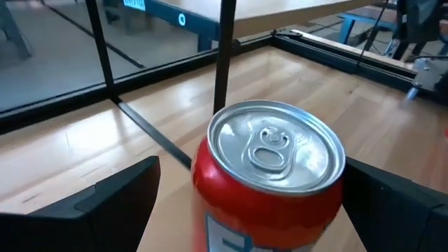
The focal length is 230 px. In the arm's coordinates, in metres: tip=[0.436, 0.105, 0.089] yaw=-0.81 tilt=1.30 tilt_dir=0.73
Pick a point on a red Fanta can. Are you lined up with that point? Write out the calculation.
Red Fanta can: pixel (269, 176)
Where the gripper would land if lowered straight down: (246, 167)
Gap right in the picture ≈ 0.003 m
Gap up in the picture ≈ -0.025 m
Picture right, in the arm's axes = (cos(yaw), sin(yaw)) = (cos(-0.81), sin(-0.81)) = (0.689, -0.724)
Picture up, in the arm's axes = (-sin(yaw), cos(yaw)) = (0.724, 0.689)
Move = gap right × picture right + gap up × picture up = 0.003 × (0.689, -0.724) + (-0.025) × (0.724, 0.689) = (-0.016, -0.019) m
Target = tip + move = (0.436, 0.105) + (-0.016, -0.019) = (0.420, 0.086) m
Distance to move = √((-0.016)² + (-0.019)²) = 0.025 m
Lined up (within 0.02 m)? 0.025 ≥ 0.02, so no
